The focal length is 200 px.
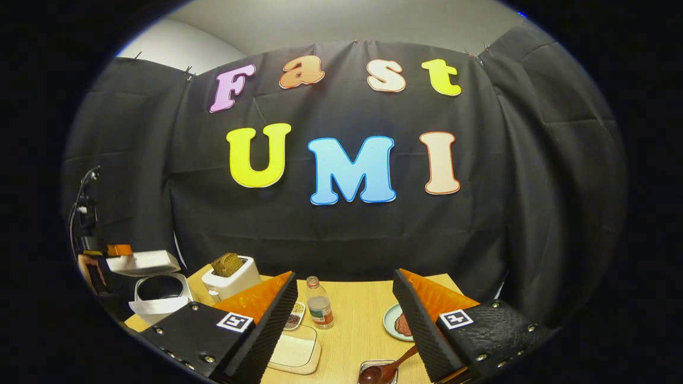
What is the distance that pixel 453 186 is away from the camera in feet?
2.46

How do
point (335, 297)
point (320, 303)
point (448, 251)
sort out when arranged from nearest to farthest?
point (320, 303)
point (335, 297)
point (448, 251)

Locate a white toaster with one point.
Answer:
[235,279]

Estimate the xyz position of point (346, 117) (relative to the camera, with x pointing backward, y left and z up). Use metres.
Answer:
(-0.794, -0.022, 0.374)

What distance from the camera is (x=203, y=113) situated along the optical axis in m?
0.75

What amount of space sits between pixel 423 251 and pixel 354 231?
0.33 meters

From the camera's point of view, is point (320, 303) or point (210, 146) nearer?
point (320, 303)

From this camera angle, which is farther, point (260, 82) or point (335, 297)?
point (260, 82)

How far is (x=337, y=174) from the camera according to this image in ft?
2.61

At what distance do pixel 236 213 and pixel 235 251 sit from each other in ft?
0.75

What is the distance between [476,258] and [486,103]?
94.0cm

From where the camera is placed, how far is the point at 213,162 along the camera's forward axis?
2.558 ft

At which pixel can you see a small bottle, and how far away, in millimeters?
(319, 302), 405 millimeters

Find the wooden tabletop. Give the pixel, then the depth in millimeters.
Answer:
[354,332], 405 millimeters

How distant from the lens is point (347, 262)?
2.604ft

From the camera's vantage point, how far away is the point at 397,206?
778 mm

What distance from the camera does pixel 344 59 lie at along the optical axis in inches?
31.49

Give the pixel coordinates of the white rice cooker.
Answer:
(160,296)

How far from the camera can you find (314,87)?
0.80 metres

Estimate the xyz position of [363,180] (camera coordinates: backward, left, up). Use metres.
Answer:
(-0.797, -0.091, 0.055)

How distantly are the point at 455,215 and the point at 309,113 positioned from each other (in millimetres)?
844

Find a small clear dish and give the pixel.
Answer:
(366, 382)
